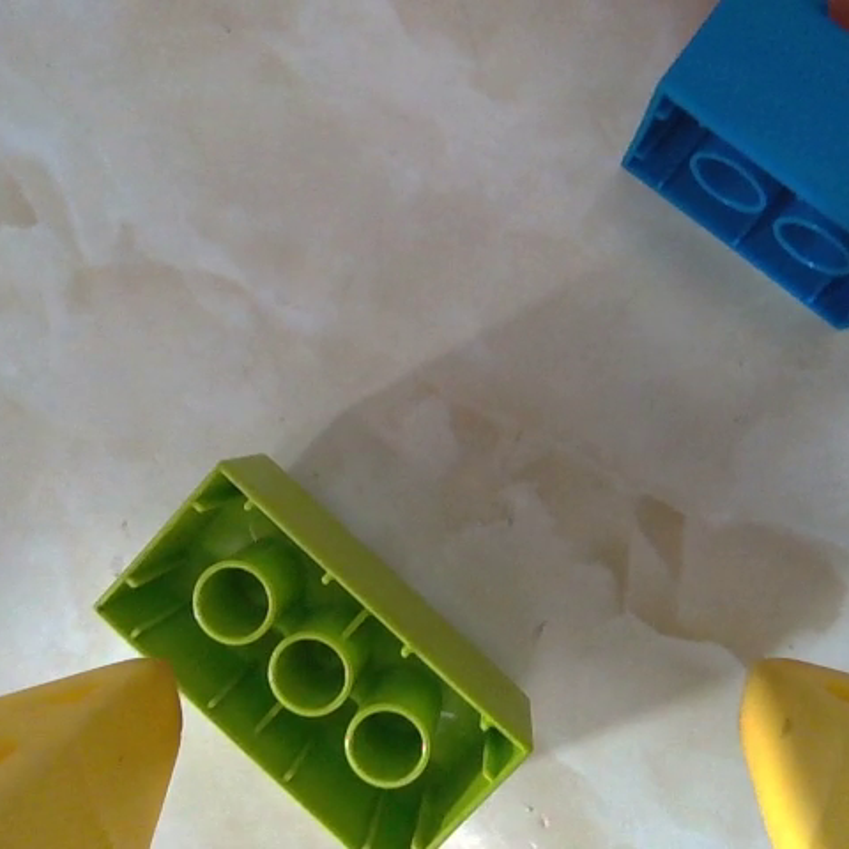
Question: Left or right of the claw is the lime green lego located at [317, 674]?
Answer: Left.

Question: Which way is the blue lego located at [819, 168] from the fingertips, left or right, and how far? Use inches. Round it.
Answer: 2 inches right.

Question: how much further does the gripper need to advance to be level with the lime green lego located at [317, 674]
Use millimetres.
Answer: 14 millimetres.

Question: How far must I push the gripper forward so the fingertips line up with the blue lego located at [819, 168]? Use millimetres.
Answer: 25 millimetres.

